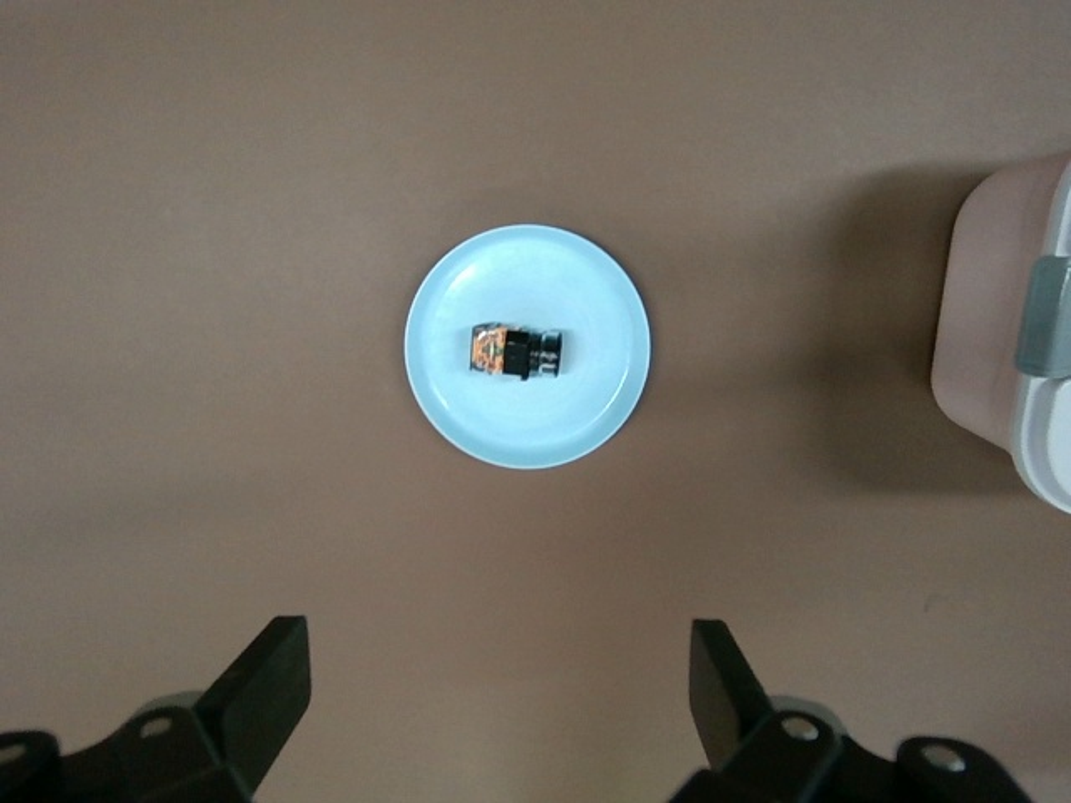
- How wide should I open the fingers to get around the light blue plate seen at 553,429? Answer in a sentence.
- The real width of the light blue plate seen at 553,429 is roughly 19 cm.
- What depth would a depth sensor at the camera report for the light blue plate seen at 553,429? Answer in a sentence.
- Measured from the camera, the light blue plate seen at 553,429 is 52 cm away.
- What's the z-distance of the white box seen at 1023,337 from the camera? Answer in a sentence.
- The distance from the camera to the white box seen at 1023,337 is 36 cm.
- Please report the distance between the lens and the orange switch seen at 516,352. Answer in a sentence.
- From the lens, the orange switch seen at 516,352 is about 47 cm away.
